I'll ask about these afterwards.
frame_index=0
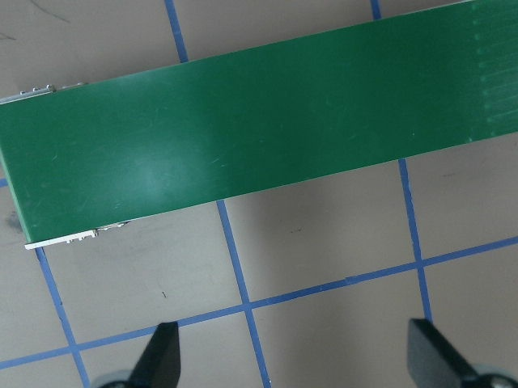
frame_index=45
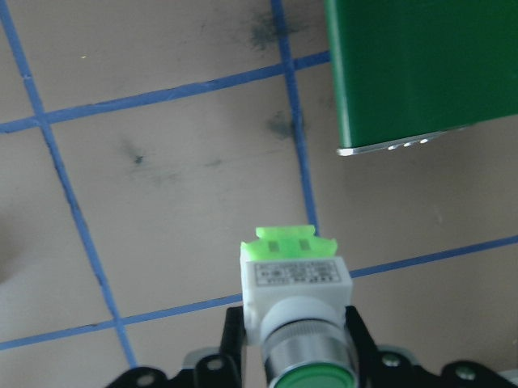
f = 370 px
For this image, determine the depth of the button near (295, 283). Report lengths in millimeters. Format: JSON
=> {"value_mm": 126}
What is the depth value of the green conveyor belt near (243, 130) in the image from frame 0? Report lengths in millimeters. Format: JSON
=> {"value_mm": 403}
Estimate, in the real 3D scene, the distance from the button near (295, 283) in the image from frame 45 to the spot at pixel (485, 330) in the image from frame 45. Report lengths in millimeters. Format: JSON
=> {"value_mm": 455}
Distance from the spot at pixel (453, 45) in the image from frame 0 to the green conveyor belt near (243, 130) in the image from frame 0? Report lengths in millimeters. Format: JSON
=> {"value_mm": 244}
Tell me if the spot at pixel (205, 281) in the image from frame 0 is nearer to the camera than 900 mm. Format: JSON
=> {"value": true}
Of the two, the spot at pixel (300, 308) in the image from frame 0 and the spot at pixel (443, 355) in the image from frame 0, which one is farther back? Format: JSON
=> {"value": "spot at pixel (300, 308) in the image from frame 0"}
